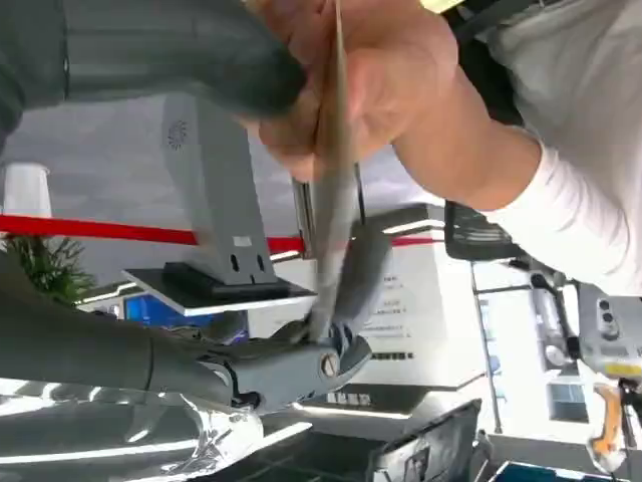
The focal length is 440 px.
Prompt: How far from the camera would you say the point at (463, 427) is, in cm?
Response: Around 298.0 cm.

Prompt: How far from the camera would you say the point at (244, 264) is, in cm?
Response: Around 118.5 cm.

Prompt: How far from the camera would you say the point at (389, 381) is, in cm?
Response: Around 493.0 cm.

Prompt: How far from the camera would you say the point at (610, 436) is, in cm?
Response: Around 145.2 cm.

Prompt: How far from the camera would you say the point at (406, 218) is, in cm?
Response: Around 553.4 cm.

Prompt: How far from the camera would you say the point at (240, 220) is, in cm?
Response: Around 123.3 cm.

